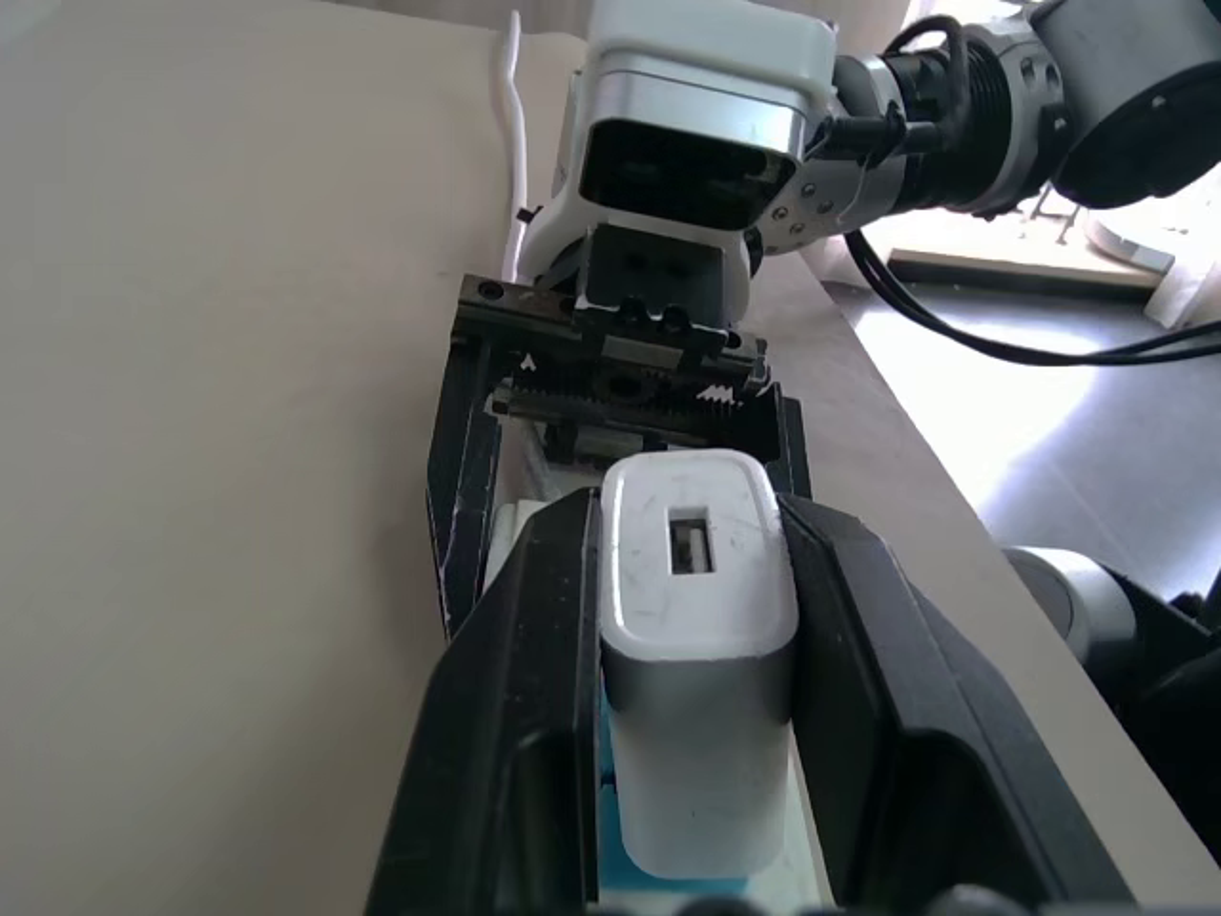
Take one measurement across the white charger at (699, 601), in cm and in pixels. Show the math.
True size ~ 5.8 cm
Edges: (699, 451), (699, 878)
Apparent size = 878 - 451 = 427 px
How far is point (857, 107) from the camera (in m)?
0.247
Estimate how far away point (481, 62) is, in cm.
49.8
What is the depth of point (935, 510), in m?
0.240
